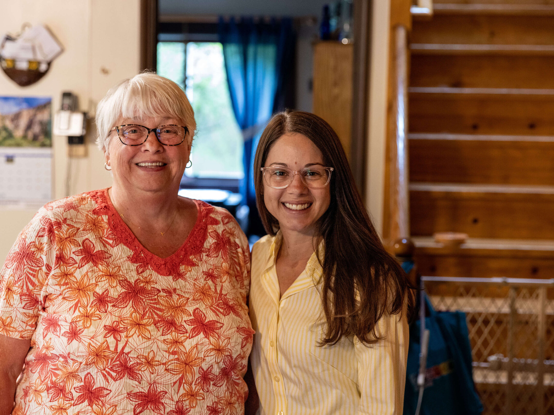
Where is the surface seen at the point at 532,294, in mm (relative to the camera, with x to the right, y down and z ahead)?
(1246, 427, 2568)

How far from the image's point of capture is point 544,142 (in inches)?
121

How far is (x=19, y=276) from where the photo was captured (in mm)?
1173

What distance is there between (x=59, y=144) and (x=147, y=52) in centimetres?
70

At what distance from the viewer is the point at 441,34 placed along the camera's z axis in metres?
3.39

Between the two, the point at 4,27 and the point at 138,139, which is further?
the point at 4,27

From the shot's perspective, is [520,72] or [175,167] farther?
[520,72]

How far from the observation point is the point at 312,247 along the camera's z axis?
1355mm

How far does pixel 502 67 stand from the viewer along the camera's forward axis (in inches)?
132

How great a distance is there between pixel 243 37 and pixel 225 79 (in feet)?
2.17

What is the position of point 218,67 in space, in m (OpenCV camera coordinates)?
(-0.88, -2.10, 7.77)

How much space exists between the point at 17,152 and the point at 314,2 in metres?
5.37

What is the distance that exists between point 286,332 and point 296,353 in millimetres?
58

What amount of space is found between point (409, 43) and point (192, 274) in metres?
2.12

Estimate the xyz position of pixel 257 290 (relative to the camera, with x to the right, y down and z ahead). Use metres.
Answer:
(-0.05, 0.23, 1.41)

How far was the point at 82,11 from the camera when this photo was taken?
277cm

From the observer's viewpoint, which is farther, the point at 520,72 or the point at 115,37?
the point at 520,72

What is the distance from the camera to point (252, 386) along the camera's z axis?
1.41 metres

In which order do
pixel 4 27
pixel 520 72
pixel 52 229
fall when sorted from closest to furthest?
pixel 52 229 < pixel 4 27 < pixel 520 72

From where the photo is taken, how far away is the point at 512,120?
3.28 metres

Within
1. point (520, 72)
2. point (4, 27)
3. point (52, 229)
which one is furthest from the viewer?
point (520, 72)

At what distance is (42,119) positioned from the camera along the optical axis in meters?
2.82

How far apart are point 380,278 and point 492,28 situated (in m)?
2.81
